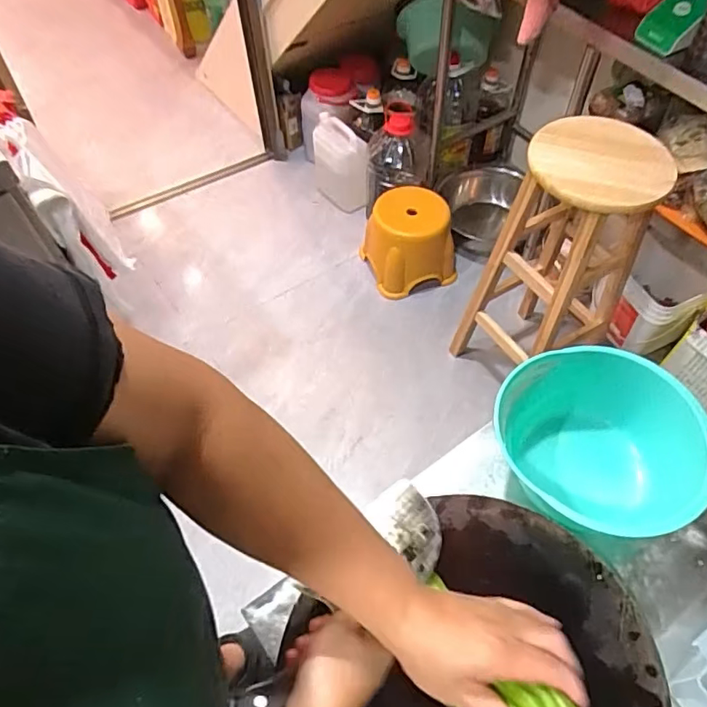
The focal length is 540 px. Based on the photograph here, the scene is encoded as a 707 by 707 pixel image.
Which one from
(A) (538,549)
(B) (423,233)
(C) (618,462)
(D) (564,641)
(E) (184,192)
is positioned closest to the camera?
(D) (564,641)

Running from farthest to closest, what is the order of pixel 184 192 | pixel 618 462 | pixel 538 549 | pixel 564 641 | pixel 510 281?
pixel 184 192 > pixel 510 281 > pixel 618 462 > pixel 538 549 > pixel 564 641

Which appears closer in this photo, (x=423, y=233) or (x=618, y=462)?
(x=618, y=462)

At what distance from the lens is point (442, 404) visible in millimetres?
1444

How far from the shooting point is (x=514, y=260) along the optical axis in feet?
3.934

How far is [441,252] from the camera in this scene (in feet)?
5.282

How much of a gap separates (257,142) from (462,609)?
2.034 meters

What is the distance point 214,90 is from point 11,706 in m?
2.574

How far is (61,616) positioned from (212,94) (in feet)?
8.117

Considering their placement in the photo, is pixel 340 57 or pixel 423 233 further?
pixel 340 57

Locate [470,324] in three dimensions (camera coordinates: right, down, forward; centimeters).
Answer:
(32.2, -7.6, 143.4)

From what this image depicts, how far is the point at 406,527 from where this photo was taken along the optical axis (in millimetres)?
522

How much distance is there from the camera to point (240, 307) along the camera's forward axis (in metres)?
1.671

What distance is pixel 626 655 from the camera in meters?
0.473

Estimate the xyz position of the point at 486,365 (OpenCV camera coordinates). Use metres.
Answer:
(0.388, 0.036, 1.525)

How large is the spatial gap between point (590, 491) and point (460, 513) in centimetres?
16.6

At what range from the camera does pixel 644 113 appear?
1.188m

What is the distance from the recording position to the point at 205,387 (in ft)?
1.189

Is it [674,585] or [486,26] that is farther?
[486,26]

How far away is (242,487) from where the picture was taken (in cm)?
35.5

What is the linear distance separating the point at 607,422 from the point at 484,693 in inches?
14.53

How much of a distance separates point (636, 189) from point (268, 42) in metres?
1.339

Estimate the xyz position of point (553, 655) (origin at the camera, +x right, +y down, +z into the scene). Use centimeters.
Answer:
(14.1, 21.2, 36.1)
